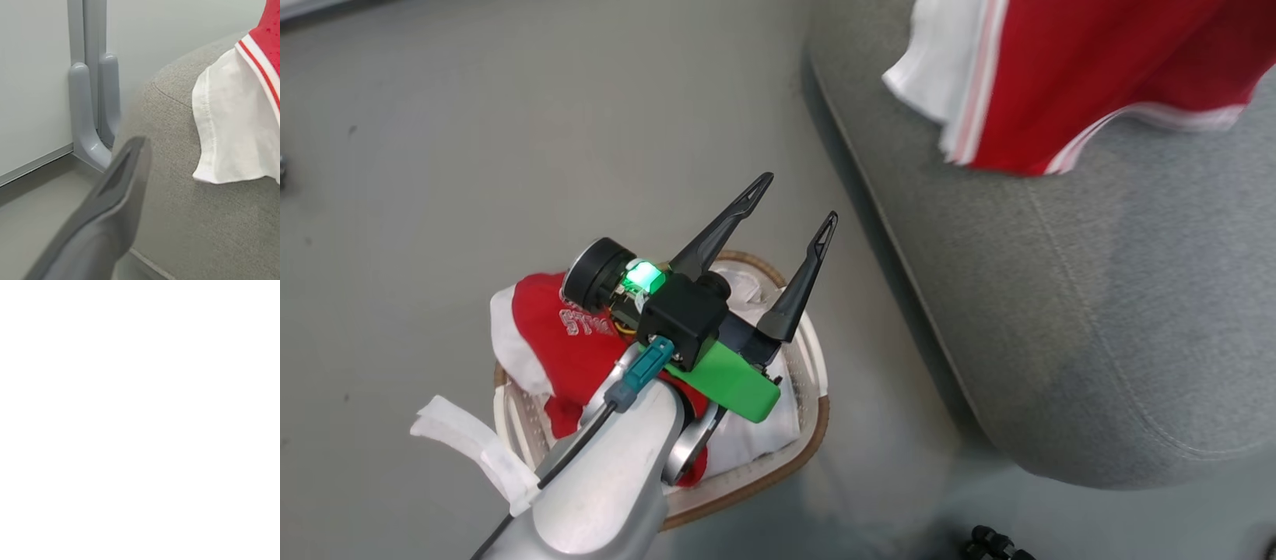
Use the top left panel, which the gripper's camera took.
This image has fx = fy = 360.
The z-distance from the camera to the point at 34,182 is 0.78 m.
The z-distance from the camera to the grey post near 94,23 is 0.68 m.
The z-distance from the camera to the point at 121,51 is 0.76 m.
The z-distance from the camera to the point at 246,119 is 0.33 m.
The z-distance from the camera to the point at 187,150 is 0.37 m.
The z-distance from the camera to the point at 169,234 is 0.42 m.
